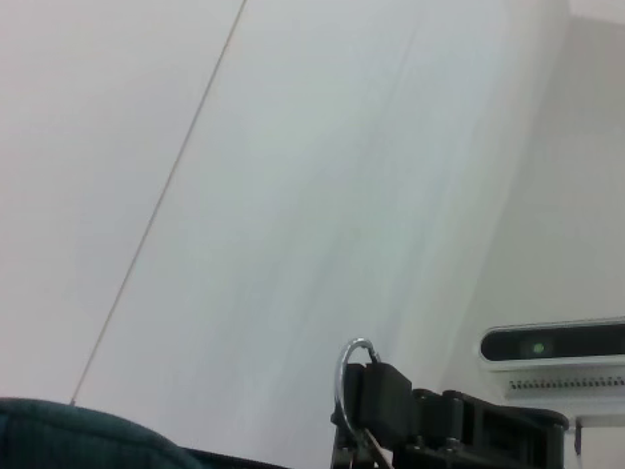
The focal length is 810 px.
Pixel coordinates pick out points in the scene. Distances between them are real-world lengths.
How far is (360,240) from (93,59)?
1.732ft

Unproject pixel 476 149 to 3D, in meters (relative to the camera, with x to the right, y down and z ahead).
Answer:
(0.268, -0.138, 1.323)

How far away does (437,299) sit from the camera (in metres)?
1.382

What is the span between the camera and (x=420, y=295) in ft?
4.265

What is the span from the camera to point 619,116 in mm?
1564

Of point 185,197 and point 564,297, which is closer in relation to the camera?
point 185,197

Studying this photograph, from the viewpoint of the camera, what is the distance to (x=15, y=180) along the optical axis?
1.754ft

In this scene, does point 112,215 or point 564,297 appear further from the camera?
point 564,297

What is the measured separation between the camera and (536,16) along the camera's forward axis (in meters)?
1.393

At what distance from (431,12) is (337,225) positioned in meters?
0.293

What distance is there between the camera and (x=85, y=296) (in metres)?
0.624

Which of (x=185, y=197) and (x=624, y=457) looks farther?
(x=624, y=457)

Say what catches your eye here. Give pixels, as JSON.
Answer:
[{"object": "metal ring", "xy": [352, 383]}]

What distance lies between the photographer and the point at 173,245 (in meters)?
0.700

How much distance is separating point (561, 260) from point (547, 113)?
297 millimetres

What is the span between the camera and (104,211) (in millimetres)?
613

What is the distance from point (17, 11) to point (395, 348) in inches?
34.77

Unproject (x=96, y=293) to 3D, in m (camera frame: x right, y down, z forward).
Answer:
(-0.166, 0.046, 0.633)
